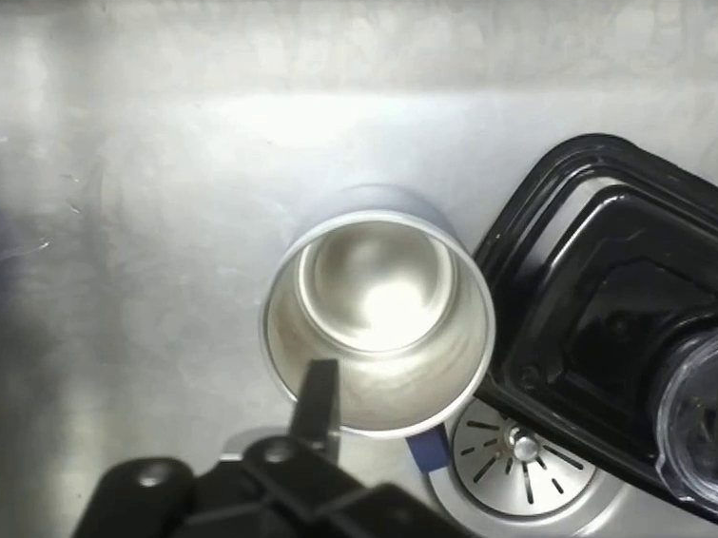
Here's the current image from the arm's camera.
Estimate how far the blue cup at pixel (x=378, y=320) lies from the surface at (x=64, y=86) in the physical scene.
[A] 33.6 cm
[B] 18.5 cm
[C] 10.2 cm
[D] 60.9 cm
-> B
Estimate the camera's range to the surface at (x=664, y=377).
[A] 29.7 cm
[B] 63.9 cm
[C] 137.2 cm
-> A
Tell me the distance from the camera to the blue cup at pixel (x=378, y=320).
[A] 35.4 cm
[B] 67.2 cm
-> A
